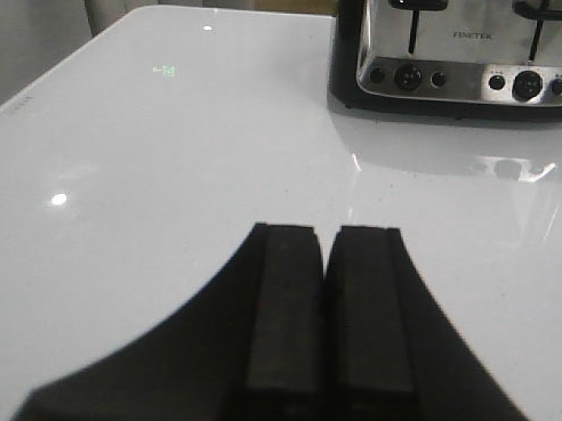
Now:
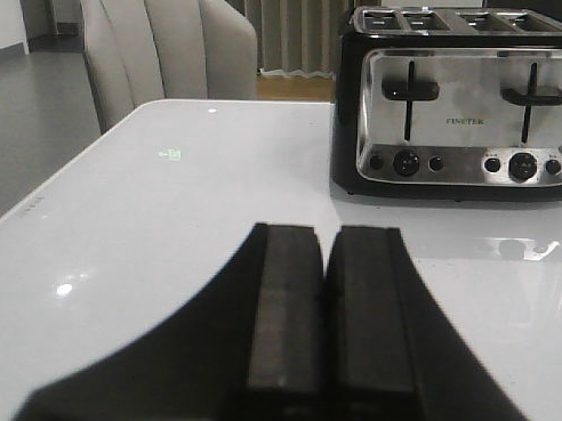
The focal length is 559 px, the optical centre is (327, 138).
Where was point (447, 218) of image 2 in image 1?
[446, 135]
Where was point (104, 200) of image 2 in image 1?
[96, 102]
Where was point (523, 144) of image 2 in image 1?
[530, 61]
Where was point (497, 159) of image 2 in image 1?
[502, 76]
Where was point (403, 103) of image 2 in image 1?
[410, 13]
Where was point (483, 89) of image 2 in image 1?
[494, 1]
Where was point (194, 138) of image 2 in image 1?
[189, 46]
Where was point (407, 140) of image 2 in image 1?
[410, 53]
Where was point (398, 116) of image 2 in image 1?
[403, 27]
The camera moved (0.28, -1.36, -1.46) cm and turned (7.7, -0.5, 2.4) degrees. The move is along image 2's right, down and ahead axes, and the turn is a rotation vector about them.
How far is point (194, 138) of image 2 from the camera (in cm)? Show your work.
Same point in image 1: (189, 46)
Lens distortion: small
Without the rotation = (189, 46) rotated by (-7.7, 0.5, -2.4) degrees = (194, 128)
Disparity in y = 128 - 138 = -10 px
Pixels from centre = 128 - 138 = -10 px
Depth = (focal length * move down - pixels from centre * move ahead) / disparity = (559 * (-1.36) - (-10) * (-1.46)) / (-10) = (-760.24 - 14.6) / (-10) = -774.84 / (-10) = 77.5 cm
